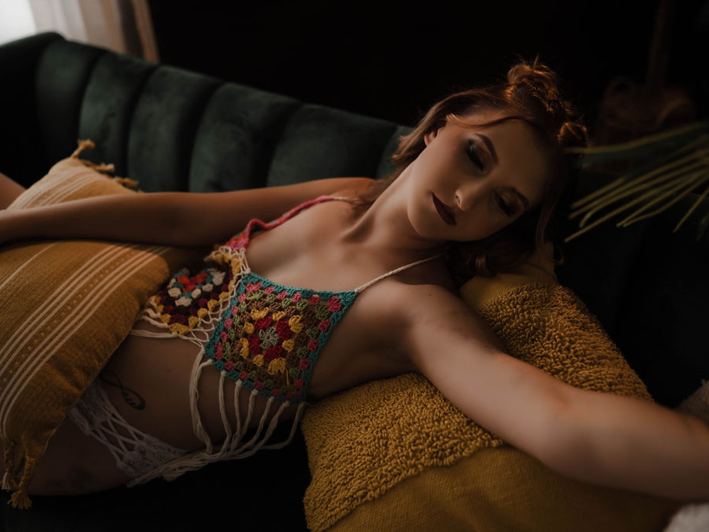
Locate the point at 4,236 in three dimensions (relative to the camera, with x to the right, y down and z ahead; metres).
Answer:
(-0.65, -0.05, 1.11)

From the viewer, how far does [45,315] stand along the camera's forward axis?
100 centimetres

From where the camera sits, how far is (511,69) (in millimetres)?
1098

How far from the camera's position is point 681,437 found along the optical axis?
2.05 ft

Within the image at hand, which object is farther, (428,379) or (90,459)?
(90,459)

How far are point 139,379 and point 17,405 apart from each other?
186 mm

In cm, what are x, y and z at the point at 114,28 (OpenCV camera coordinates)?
(-92, -91, 229)

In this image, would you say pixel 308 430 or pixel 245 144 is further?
pixel 245 144

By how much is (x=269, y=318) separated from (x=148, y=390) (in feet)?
0.86

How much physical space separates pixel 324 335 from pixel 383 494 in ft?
0.85

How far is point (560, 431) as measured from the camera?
668 mm

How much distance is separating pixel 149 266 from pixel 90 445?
34cm

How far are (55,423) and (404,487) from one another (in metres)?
0.58

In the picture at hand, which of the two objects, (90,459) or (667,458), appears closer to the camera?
(667,458)

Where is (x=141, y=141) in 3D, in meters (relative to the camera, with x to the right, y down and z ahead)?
(-0.62, -0.36, 1.75)

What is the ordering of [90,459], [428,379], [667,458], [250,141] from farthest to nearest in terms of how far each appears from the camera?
[250,141], [90,459], [428,379], [667,458]

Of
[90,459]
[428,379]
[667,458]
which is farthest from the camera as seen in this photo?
[90,459]

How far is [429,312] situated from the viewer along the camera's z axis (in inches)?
34.6

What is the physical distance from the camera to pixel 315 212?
113 centimetres

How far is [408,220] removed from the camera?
1.02m

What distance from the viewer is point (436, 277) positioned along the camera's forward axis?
1011 millimetres

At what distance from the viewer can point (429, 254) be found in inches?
41.5

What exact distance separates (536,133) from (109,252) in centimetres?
79
